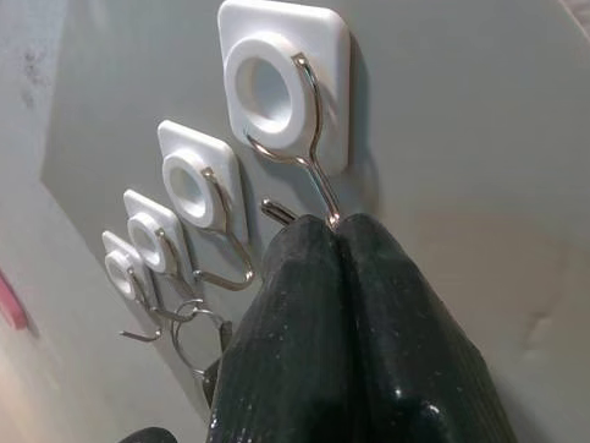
Looking through the camera, pixel (259, 92) is about 0.127 m away.
As the crow flies, pixel (420, 109) to pixel (209, 50) is 0.068 m.
The camera is separated from pixel (229, 350) by 0.065 m.
The Euclidean distance from pixel (556, 157) to pixel (259, 92) measures 0.073 m.
The distance from the camera to pixel (556, 157) is 0.085 m.
In the comparison between pixel (209, 50) and pixel (112, 78), the closer to the camera is pixel (209, 50).
